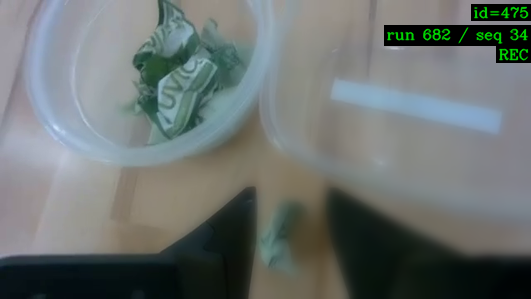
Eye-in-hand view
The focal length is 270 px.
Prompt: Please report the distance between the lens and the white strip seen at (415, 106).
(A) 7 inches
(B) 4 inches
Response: (A)

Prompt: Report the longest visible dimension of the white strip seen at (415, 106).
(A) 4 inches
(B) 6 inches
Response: (A)

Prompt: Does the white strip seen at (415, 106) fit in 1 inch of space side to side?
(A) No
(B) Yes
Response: (B)

